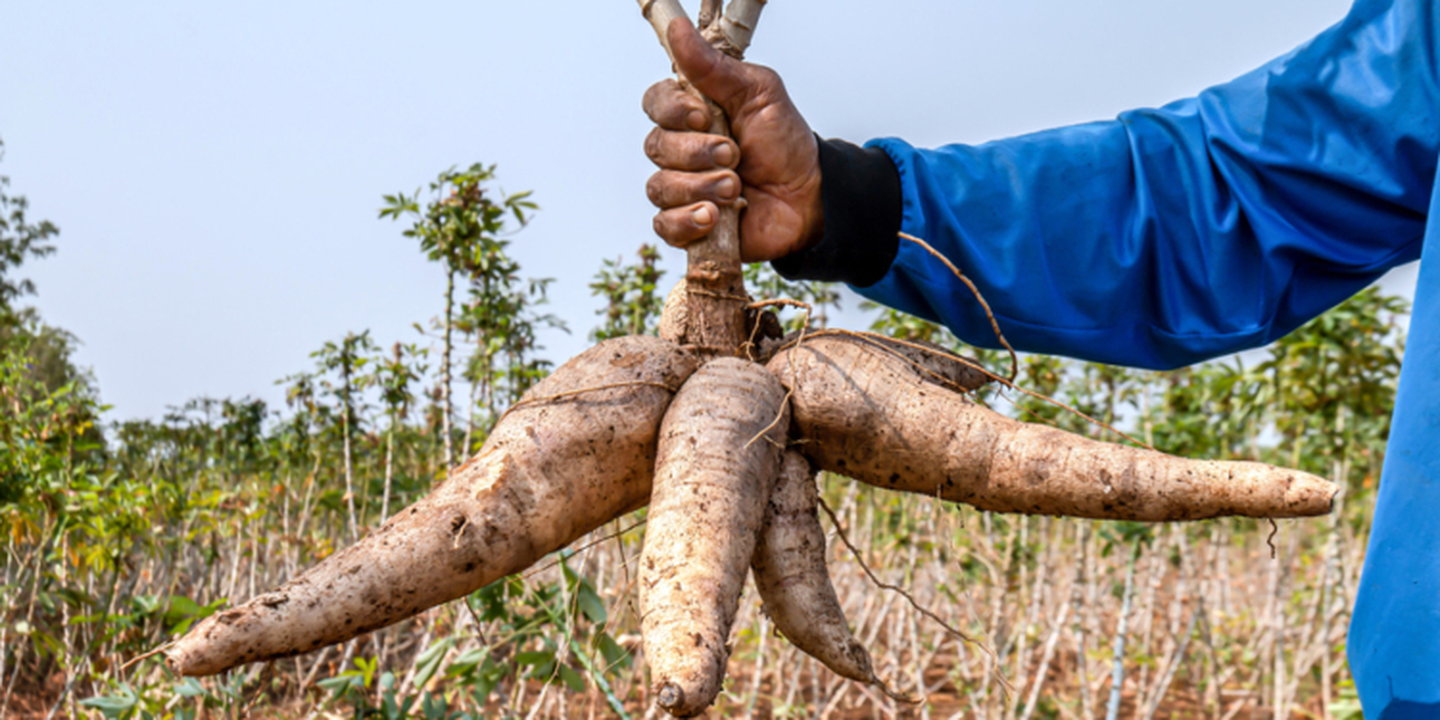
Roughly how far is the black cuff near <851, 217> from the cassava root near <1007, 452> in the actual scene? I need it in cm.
That's roughly 16.6 cm.
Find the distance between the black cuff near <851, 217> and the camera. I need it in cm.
Around 74.5 cm.
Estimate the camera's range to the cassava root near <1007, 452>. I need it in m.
0.727 m or so.
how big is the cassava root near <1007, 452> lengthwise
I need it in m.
Looks like 0.338 m.
